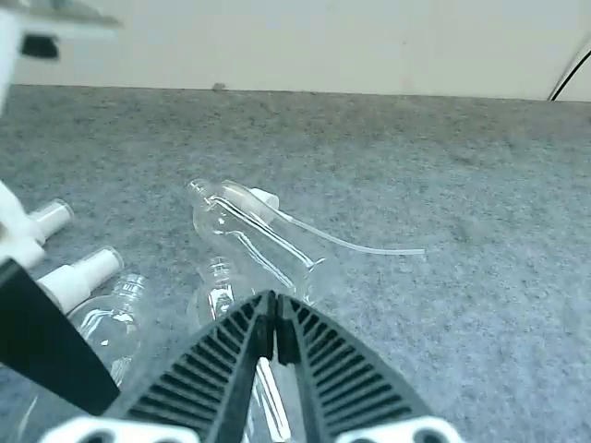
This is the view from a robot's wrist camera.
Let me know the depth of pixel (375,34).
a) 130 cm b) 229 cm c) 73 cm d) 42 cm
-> d
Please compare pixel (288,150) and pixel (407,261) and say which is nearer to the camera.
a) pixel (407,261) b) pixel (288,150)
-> a
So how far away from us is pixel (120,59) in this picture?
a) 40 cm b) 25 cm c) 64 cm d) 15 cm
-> a
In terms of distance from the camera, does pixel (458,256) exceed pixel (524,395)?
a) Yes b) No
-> a
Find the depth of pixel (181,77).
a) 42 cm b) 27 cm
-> a
